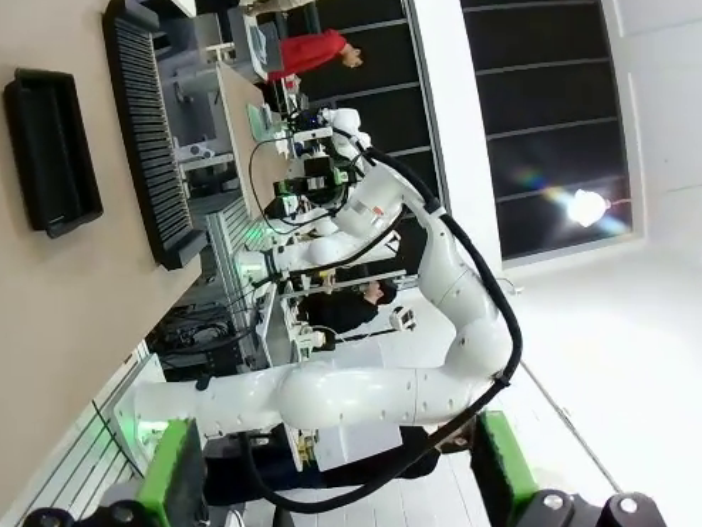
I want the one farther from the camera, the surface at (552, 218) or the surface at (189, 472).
I think the surface at (552, 218).
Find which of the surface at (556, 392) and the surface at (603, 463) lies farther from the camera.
the surface at (556, 392)
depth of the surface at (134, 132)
It's 2.5 feet away.
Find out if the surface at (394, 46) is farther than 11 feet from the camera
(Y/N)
Y
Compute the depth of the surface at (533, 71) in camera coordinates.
It's about 16.3 feet away.
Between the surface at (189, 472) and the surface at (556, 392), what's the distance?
Straight line: 13.0 feet.
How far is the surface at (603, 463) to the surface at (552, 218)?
Best guess: 10.7 feet.
